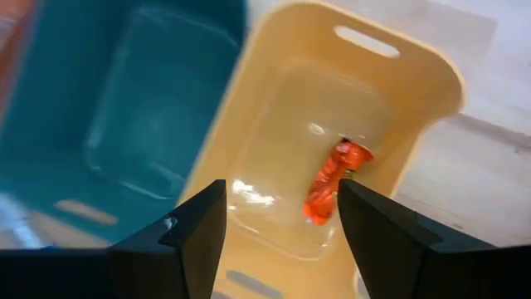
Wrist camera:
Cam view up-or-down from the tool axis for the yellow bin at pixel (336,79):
up
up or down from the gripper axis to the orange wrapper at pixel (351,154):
down
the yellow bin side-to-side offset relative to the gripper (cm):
right by 5
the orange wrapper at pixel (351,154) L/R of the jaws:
right
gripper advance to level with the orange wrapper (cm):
12
